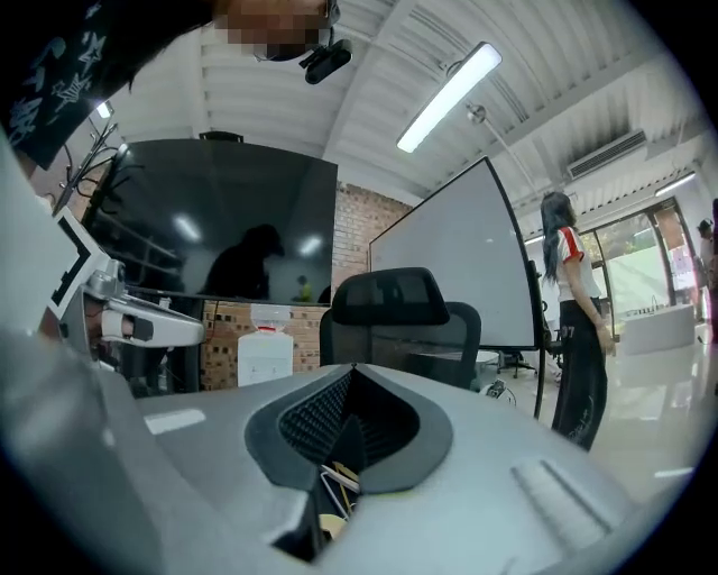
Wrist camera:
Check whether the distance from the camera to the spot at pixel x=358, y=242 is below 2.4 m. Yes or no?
Yes.
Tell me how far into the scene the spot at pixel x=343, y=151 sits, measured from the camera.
1.66 m.
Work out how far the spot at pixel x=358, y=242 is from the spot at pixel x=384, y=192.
0.80 m.
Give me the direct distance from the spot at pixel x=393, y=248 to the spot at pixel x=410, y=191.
1.45 m.
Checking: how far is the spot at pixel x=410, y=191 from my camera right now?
2.14 m.
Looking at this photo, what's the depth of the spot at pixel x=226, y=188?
0.49 m.
